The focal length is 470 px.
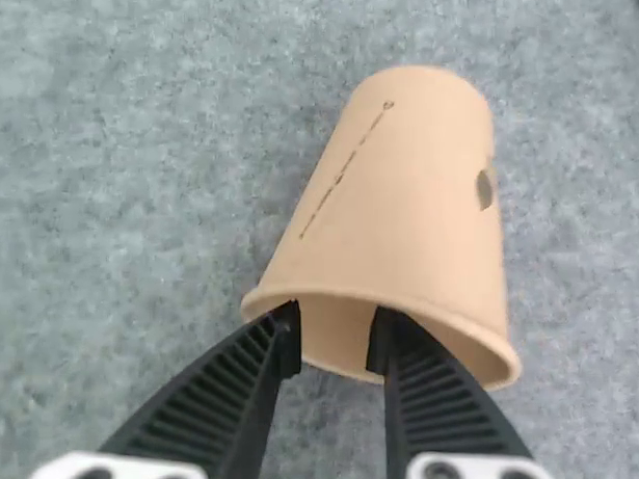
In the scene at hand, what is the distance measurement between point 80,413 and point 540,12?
29.0cm

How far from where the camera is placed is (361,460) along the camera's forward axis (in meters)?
0.16

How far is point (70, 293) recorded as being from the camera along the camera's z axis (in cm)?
16.0

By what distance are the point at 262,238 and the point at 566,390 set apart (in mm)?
134

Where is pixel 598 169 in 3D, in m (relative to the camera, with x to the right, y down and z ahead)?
(0.137, -0.034, 0.227)

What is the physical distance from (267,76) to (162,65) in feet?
0.14

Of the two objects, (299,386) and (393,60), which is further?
(393,60)

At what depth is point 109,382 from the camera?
6.00 inches

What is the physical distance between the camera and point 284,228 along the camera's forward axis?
0.600 ft

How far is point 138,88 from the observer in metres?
0.19

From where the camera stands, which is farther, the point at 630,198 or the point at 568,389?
the point at 630,198

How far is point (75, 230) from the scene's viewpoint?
0.17 meters

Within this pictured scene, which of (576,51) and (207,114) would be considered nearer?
(207,114)

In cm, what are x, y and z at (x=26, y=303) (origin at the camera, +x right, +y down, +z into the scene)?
(-9.5, 2.1, 15.6)

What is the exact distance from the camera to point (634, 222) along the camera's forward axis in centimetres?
21.9

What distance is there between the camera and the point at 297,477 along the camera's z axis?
153mm

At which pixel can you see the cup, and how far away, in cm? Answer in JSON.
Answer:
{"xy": [407, 211], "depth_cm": 12.2}

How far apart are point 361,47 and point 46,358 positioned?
0.597 ft
